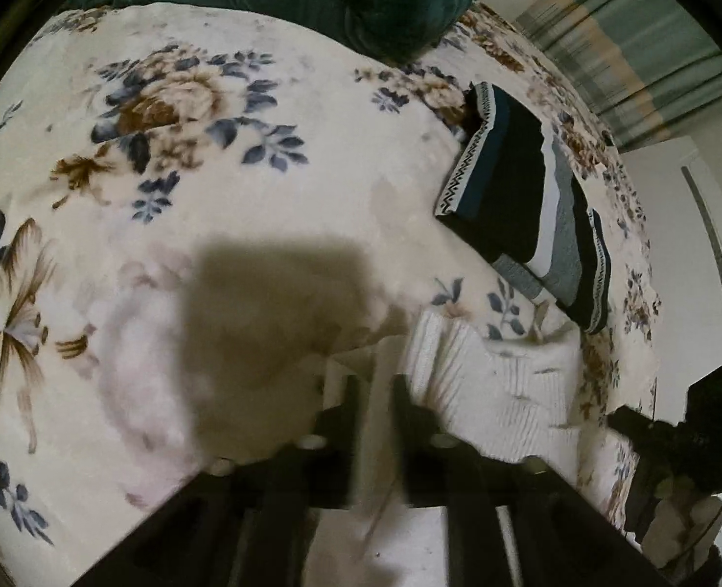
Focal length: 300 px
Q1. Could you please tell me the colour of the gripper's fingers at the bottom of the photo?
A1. The gripper's fingers are black.

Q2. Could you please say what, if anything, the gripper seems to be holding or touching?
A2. Possibly the pale ribbed fabric, but contact is unclear

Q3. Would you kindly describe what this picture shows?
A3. A dark gripper is over a pale ribbed garment on a cream floral-patterned cover, with a folded striped cloth lying nearby.

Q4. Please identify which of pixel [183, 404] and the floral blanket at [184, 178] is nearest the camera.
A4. Pixel [183, 404]

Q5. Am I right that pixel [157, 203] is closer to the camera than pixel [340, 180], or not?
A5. Yes

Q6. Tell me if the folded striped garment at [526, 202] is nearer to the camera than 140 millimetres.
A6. No

